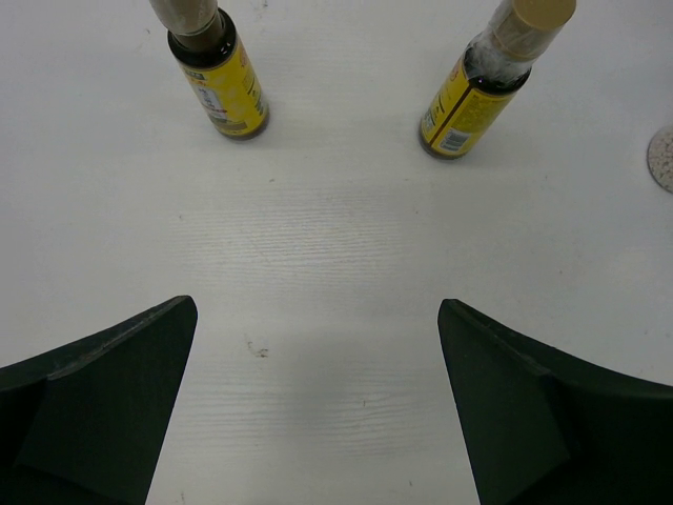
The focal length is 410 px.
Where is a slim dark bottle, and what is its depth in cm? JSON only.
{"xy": [204, 41], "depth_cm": 20.1}
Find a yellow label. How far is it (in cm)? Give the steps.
Pixel: (227, 89)
Edge pixels: (202, 104), (257, 79)
Span in pixels = √((257 - 202)² + (104 - 79)²) = 60 px
Actual span ≈ 3.8 cm
Distance = focal length · actual span / span in pixels = 410 · 3.8 / 60 = 26.0 cm
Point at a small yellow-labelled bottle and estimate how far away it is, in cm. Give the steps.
Pixel: (491, 71)
Edge pixels: (464, 50), (519, 88)
Span in pixels = √((519 - 464)² + (88 - 50)²) = 67 px
Actual span ≈ 3.5 cm
Distance = focal length · actual span / span in pixels = 410 · 3.5 / 67 = 21.4 cm
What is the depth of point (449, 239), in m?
0.31
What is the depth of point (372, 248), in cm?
30.9
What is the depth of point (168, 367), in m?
0.13
